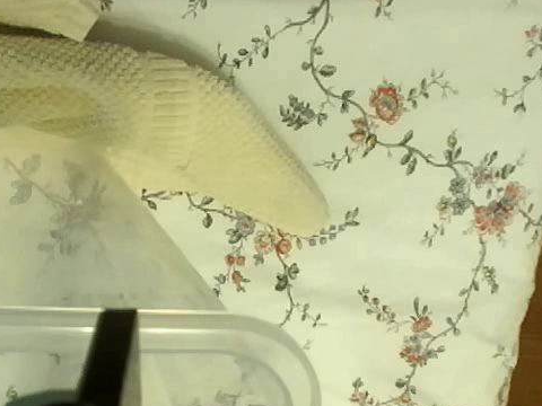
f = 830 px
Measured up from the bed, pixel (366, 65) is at 0.0 cm.
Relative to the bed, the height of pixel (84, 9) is 4.5 cm.
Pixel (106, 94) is 5.1 cm above the bed.
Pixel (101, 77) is 5.3 cm above the bed.
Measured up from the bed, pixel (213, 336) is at 26.9 cm.
